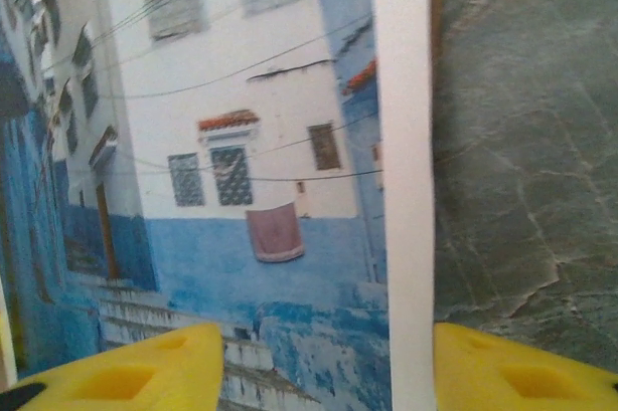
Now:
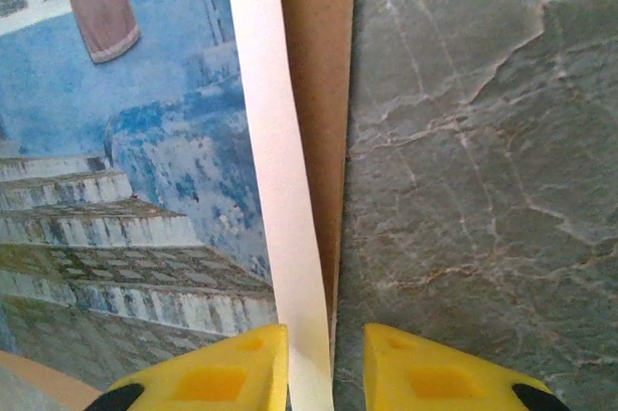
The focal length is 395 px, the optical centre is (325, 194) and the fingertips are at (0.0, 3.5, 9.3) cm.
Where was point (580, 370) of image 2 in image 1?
out of view
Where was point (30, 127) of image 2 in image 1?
[184, 289]
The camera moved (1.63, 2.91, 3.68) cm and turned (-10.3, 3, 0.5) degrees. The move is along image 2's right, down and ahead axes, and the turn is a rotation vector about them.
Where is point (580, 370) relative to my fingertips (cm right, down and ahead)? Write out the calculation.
In image 1: out of view, so can't triangulate
Depth by eye ≈ 7.5 cm
Right of the camera = (x - centre x) · depth / focal length = (580 - 325) · 7.5 / 395 = 4.8 cm
Down from the camera = (y - centre y) · depth / focal length = (370 - 194) · 7.5 / 395 = 3.3 cm
Offset = (right, down, depth) - fingertips = (4.8, 3.3, 7.5) - (0.0, 3.5, 9.3) = (4.8, -0.2, -1.8) cm
Between the fingers? maybe
